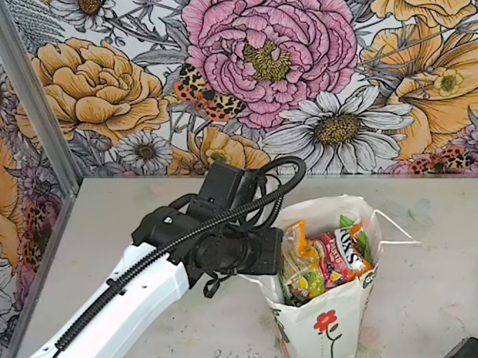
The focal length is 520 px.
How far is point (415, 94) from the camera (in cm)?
110.1
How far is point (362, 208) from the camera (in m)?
0.857
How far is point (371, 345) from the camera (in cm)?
96.5
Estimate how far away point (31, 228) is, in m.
1.088
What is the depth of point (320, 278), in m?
0.813
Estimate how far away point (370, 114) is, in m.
1.138
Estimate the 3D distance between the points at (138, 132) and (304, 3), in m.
0.467
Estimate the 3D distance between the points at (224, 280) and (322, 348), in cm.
22.1
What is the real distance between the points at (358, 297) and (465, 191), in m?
0.582
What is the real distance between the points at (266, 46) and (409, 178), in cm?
48.8
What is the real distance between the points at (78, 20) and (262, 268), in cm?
61.9
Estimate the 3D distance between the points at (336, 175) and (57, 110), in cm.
64.1
